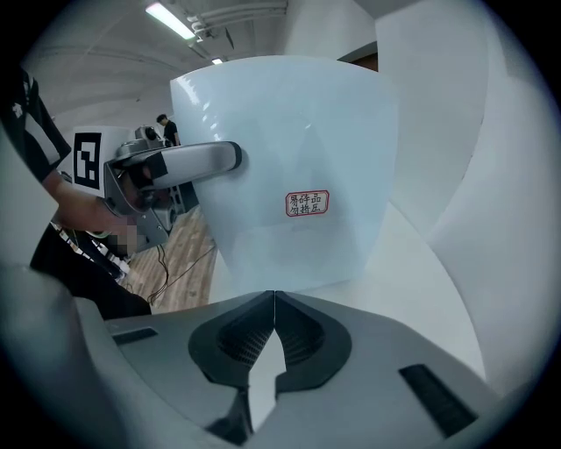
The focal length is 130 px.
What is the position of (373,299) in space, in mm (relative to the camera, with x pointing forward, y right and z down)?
(220, 195, 153)

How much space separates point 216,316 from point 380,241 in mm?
405

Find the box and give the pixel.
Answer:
[288, 167]

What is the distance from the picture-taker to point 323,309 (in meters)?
0.073

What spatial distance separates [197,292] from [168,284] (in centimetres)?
40.5

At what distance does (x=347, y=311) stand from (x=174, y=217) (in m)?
0.190

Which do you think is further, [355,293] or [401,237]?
[401,237]

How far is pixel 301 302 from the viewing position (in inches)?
3.27

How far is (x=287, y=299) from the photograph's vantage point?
0.092 metres

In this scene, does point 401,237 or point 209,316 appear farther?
point 401,237

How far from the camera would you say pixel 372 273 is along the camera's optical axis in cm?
26.1

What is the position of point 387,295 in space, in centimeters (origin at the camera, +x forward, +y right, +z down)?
(21.9, 23.2, 14.9)

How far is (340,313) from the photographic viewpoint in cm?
6.6

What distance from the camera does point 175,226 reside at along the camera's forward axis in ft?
5.559

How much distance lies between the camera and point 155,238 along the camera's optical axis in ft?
0.383

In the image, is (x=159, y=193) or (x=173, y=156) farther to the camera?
(x=159, y=193)

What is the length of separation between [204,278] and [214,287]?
1085mm

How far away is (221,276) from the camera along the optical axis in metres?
0.290
